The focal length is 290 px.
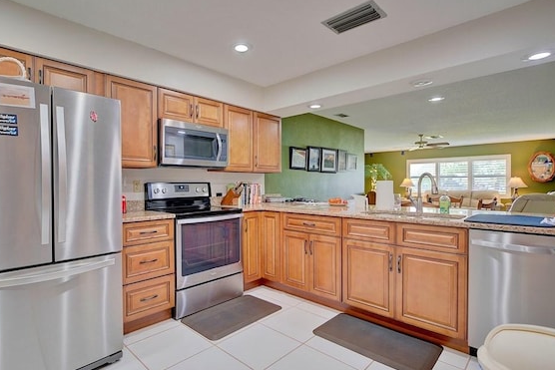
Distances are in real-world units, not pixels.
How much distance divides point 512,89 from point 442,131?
3.10 m

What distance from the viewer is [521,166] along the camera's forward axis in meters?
8.68

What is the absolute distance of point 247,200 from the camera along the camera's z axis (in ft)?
12.3

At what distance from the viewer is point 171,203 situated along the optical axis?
120 inches

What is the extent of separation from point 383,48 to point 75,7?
244 cm

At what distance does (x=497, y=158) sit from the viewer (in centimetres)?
906

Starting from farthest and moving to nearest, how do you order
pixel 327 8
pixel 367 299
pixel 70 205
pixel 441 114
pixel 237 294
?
1. pixel 441 114
2. pixel 237 294
3. pixel 367 299
4. pixel 327 8
5. pixel 70 205

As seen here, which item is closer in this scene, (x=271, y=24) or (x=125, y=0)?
(x=125, y=0)

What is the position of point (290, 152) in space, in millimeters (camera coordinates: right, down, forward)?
(199, -520, 4622)

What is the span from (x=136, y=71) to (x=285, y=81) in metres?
1.68

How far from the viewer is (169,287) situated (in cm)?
249

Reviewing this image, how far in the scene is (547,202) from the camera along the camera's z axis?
4.01m

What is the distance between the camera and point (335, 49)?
8.71 feet

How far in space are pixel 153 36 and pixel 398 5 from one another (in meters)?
1.89

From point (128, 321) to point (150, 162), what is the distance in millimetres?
1349

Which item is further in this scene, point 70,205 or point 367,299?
point 367,299

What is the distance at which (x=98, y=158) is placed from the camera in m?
1.85

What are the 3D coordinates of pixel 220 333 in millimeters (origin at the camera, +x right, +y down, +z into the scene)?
(-464, 1185, 2323)

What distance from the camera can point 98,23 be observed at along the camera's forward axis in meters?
2.16

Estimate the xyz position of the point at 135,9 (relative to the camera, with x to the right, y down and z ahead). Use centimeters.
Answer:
(-100, -123, 200)

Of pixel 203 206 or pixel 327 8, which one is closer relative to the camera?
pixel 327 8

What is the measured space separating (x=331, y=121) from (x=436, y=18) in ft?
11.9

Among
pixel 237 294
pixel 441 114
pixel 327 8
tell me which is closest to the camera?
pixel 327 8
